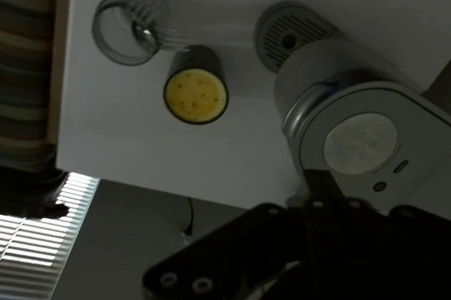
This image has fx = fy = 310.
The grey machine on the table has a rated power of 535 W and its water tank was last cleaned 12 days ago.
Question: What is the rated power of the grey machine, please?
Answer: 535 W

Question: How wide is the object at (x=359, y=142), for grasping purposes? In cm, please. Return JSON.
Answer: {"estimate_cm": 6.3}

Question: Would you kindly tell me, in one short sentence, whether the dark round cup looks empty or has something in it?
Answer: The cup has something yellow in it.

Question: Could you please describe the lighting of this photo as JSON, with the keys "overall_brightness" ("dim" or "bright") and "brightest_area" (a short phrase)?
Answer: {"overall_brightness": "dim", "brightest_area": "the window blinds at the lower left"}

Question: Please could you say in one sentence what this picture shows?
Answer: A black gripper is seen near a white table holding a grey machine, a dark round cup and a ring-shaped object with thin prongs, with window blinds and striped fabric off to the left.

